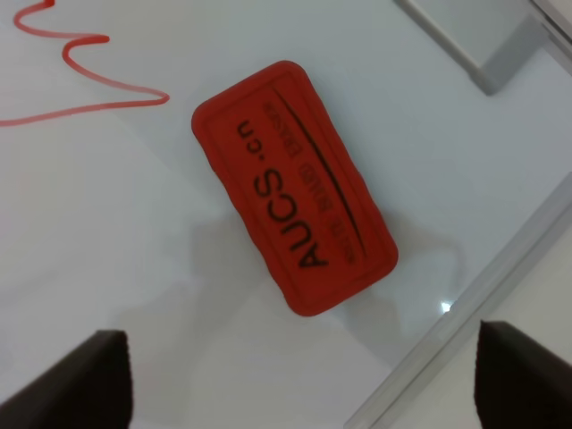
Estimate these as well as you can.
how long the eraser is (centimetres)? 11.2
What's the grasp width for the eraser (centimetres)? 5.8
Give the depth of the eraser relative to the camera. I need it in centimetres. 25.5
